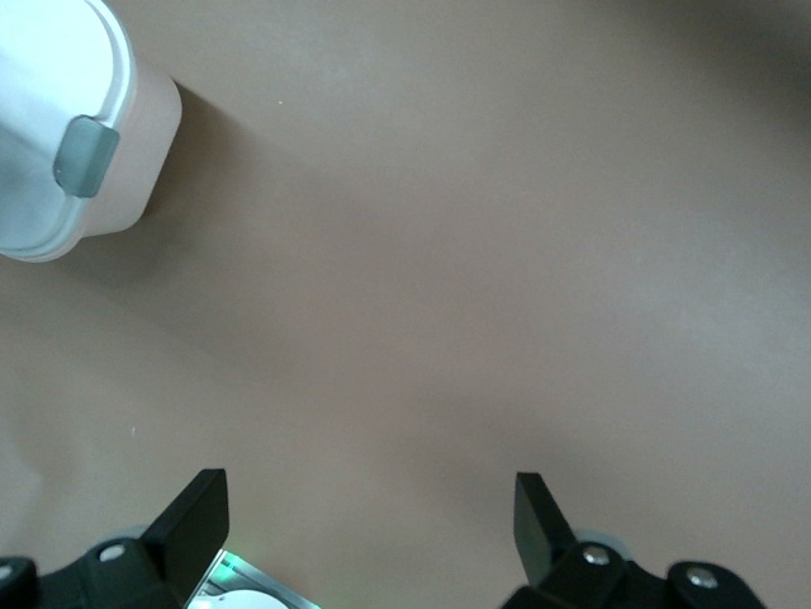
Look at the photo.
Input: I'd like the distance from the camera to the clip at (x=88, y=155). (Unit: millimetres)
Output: Around 422 mm
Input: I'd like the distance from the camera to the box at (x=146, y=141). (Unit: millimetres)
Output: Around 494 mm
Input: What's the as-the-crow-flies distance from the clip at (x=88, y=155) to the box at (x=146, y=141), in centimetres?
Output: Around 8 cm
